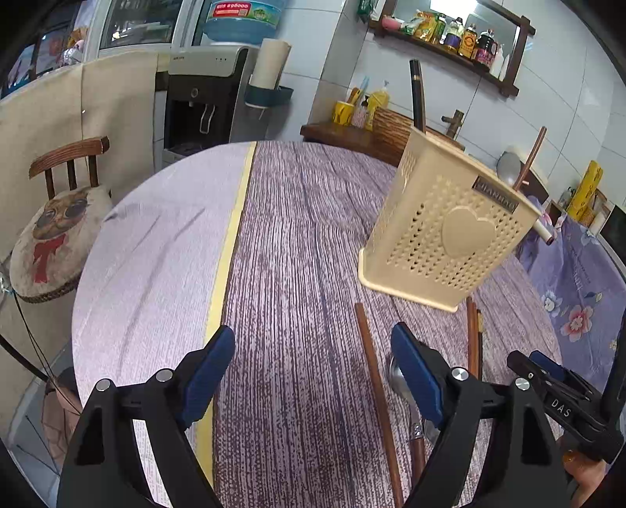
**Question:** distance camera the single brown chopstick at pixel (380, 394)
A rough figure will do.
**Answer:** It's 16 cm away.

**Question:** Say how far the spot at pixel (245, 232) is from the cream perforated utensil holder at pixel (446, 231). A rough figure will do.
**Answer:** Approximately 20 cm.

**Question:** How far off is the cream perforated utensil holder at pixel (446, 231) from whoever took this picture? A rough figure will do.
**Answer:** Somewhere near 18 cm.

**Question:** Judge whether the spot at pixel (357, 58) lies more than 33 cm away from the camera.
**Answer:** Yes

